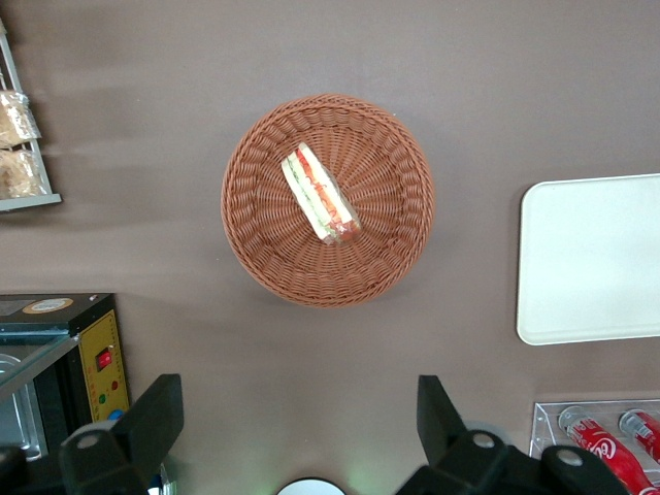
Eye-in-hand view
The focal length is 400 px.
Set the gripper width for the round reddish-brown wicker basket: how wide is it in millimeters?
around 290 mm
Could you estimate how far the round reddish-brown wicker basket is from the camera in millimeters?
around 578 mm
